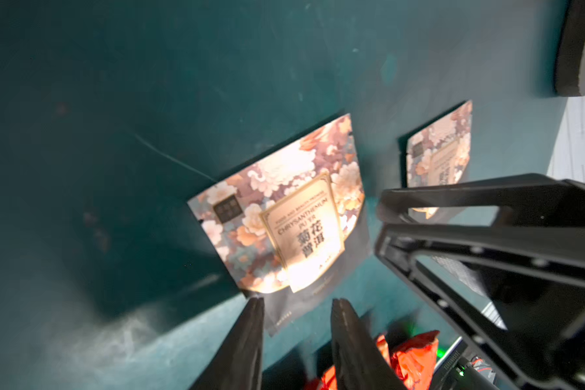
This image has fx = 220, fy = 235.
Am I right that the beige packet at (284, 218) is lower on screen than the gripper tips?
nope
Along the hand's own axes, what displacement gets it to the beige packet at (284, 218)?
0.007 meters left, 0.030 meters up, 0.023 meters forward
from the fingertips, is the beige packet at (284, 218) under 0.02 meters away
nope
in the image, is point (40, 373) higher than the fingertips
nope
